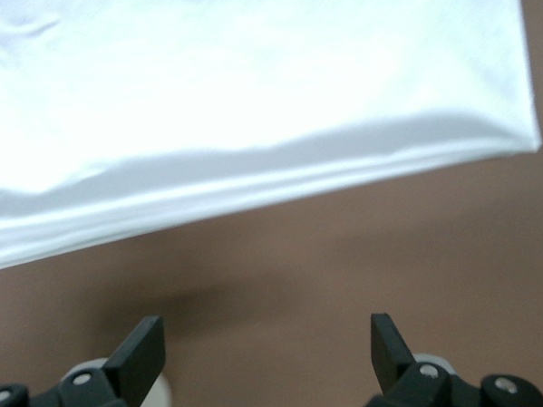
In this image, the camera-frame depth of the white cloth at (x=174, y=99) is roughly 29.6 cm.
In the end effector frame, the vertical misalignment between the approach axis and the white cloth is 12.2 cm up.
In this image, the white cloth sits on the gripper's left.
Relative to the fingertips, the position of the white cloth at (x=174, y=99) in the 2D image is higher.
